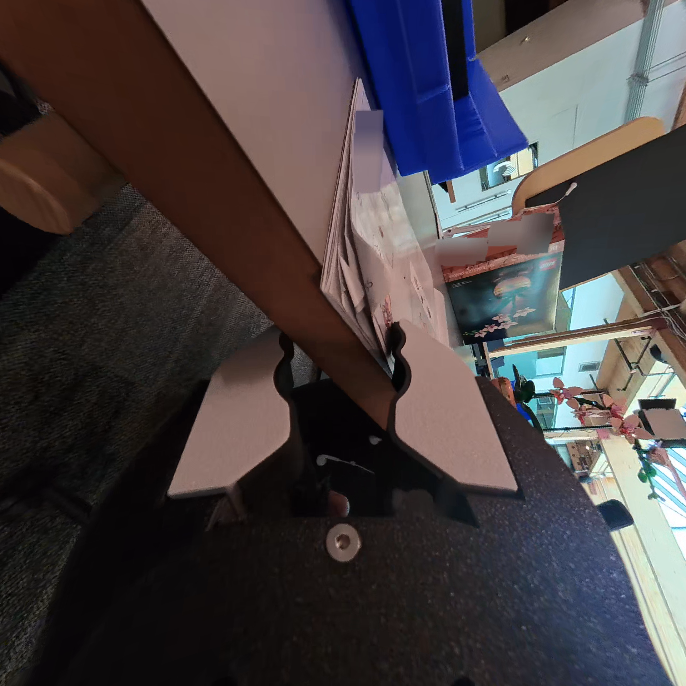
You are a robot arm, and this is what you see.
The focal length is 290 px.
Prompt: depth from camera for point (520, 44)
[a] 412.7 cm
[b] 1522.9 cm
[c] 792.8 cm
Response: a

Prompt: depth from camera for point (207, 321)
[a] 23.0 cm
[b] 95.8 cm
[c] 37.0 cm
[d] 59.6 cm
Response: b

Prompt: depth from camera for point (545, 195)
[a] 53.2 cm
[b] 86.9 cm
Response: a

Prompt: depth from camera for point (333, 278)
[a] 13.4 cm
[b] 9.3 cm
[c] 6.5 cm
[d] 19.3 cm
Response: b

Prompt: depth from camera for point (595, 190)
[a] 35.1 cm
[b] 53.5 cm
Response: b

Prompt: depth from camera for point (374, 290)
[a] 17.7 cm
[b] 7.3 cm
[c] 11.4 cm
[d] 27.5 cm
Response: c

